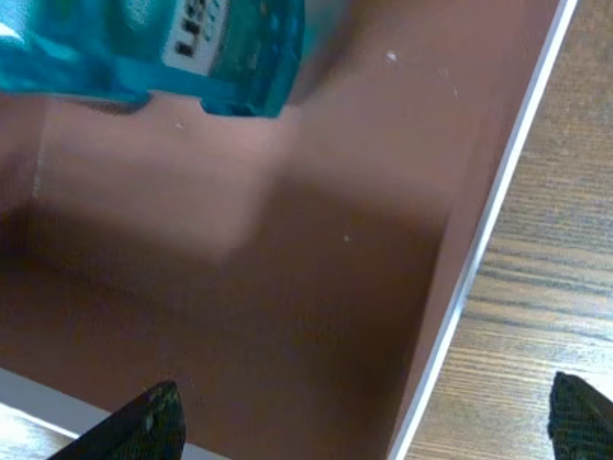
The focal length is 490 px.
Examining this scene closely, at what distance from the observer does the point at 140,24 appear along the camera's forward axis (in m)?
0.102

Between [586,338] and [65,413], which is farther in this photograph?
[586,338]

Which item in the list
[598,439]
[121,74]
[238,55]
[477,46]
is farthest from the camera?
[477,46]

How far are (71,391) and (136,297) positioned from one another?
0.079m

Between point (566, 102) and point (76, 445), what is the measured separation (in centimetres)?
19.3

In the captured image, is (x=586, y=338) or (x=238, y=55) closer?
(x=238, y=55)

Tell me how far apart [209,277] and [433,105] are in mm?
126

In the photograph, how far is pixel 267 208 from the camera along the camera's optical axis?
0.723 feet

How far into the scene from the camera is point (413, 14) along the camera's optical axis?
19.0 cm

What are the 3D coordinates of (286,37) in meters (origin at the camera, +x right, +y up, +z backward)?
(-0.007, 0.075, -0.192)

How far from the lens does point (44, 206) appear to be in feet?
0.812

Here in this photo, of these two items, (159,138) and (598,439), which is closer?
(598,439)

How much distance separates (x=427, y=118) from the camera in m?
0.195

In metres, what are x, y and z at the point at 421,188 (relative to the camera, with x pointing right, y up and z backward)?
(0.048, 0.017, -0.201)

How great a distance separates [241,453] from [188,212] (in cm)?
11.4

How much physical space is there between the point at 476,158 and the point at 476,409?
0.112m

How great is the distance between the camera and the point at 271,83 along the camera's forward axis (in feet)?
0.612

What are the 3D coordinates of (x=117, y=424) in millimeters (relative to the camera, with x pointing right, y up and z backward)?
(-29, -30, -78)

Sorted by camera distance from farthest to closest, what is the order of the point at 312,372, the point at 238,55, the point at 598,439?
the point at 312,372 > the point at 238,55 > the point at 598,439

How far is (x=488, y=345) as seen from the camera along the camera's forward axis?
208mm

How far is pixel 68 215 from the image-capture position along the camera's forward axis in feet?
0.802

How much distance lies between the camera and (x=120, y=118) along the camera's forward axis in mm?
231

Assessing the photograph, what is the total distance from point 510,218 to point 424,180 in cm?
3.9
